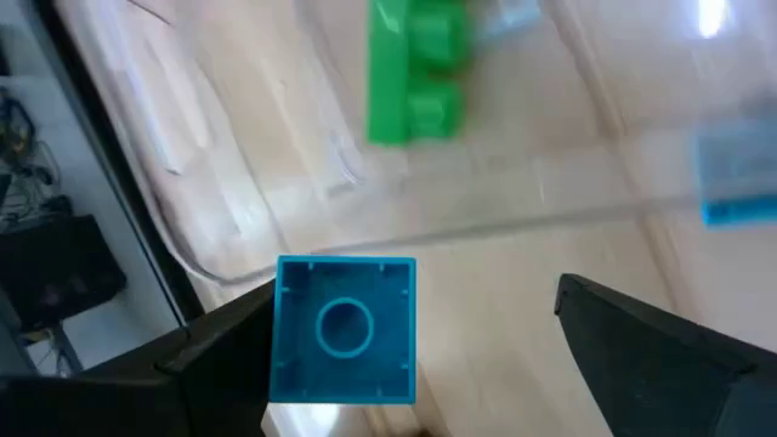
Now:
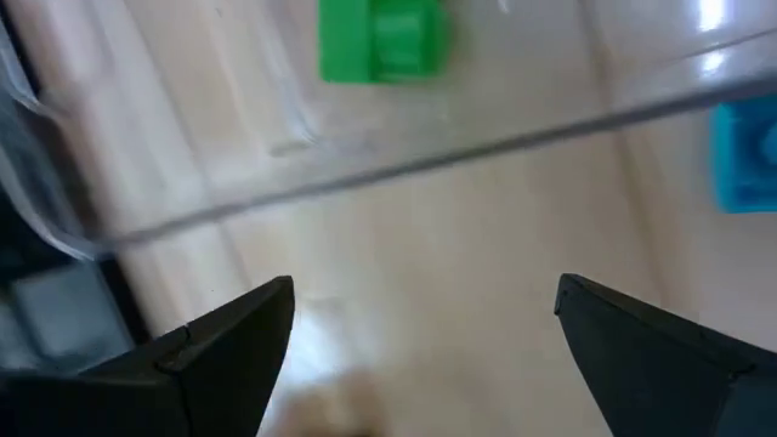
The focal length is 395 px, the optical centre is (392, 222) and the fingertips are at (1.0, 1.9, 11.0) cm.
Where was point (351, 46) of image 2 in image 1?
[391, 116]
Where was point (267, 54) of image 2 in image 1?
[320, 111]
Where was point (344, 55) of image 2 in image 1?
[385, 121]
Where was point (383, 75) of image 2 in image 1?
[415, 139]
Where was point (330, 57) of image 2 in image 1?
[375, 122]
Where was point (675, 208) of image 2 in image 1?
[669, 221]
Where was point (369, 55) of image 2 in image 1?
[404, 124]
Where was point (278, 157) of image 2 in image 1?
[331, 197]
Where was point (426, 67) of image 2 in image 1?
[447, 131]
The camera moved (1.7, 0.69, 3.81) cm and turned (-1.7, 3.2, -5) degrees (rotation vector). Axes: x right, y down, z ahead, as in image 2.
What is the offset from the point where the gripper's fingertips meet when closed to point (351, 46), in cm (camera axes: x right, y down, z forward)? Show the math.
In image 1: (391, 116)
Lens distortion: small
Without the rotation = (391, 116) rotated by (1.7, -3.2, 5) degrees = (379, 103)
Shift in y = 103 − 46 = 57 px
Pixels from centre = 103 − 222 = -119 px
Depth = (focal length × move down − pixels from centre × move ahead) ÷ shift = (395 × 0.69 − (-119) × 3.81) ÷ 57 = (272.55 − (-453.39)) ÷ 57 = 725.94 ÷ 57 = 12.7 cm
Right of the camera = (x − centre x) × depth ÷ focal length = (351 − 392) × 12.7 ÷ 395 = -1.3 cm
Down from the camera = (y − centre y) × depth ÷ focal length = (46 − 222) × 12.7 ÷ 395 = -5.7 cm
Offset = (right, down, depth) − fingertips = (-1.3, -5.7, 12.7) − (1.0, 1.9, 11.0) = (-2.3, -7.6, 1.7) cm
Between the fingers? no
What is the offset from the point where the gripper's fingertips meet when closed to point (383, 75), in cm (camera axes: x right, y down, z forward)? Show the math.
In image 1: (415, 139)
Lens distortion: small
Without the rotation = (415, 139) rotated by (1.7, -3.2, 5) degrees = (401, 128)
Shift in y = 128 − 75 = 53 px
Pixels from centre = 128 − 222 = -94 px
Depth = (focal length × move down − pixels from centre × move ahead) ÷ shift = (395 × 0.69 − (-94) × 3.81) ÷ 53 = (272.55 − (-358.14)) ÷ 53 = 630.69 ÷ 53 = 11.9 cm
Right of the camera = (x − centre x) × depth ÷ focal length = (383 − 392) × 11.9 ÷ 395 = -0.3 cm
Down from the camera = (y − centre y) × depth ÷ focal length = (75 − 222) × 11.9 ÷ 395 = -4.4 cm
Offset = (right, down, depth) − fingertips = (-0.3, -4.4, 11.9) − (1.0, 1.9, 11.0) = (-1.3, -6.3, 0.9) cm
Between the fingers? no
